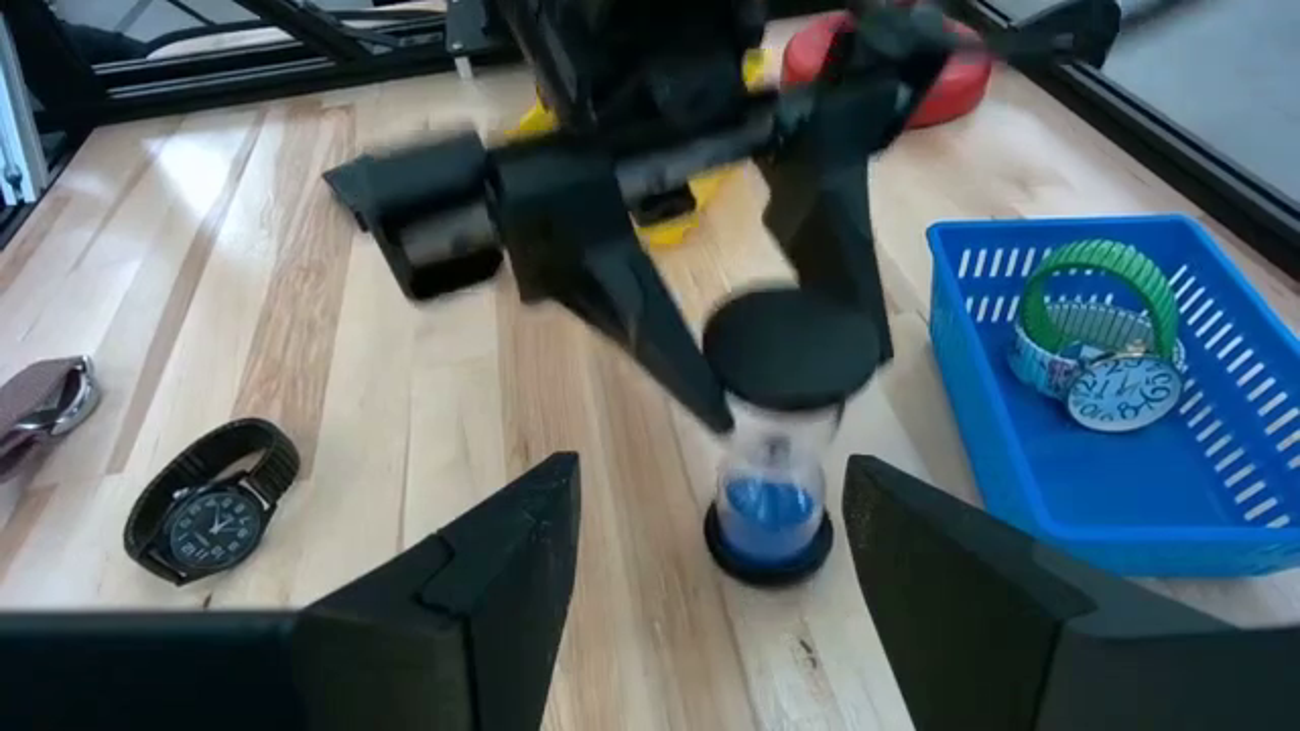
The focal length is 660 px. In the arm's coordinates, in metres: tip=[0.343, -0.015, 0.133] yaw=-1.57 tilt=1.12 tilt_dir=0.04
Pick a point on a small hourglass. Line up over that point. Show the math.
Small hourglass: at (772, 466)
Going straight down, the gripper lands: below the image
Error right in the image ≈ 0.019 m
Error up in the image ≈ 0.048 m
Image right, in the arm's axes = (cos(yaw), sin(yaw)) = (cos(-1.57), sin(-1.57)) = (0.001, -1.000)
Image up, in the arm's axes = (-sin(yaw), cos(yaw)) = (1.000, 0.001)
Move = error right × image right + error up × image up = 0.019 × (0.001, -1.000) + 0.048 × (1.000, 0.001) = (0.048, -0.019) m
New position = tip + move = (0.343, -0.015) + (0.048, -0.019) = (0.391, -0.034) m
Distance to move = √(0.048² + (-0.019)²) = 0.052 m
Lined up to begin with (within 0.02 m)? 0.052 ≥ 0.02, so no
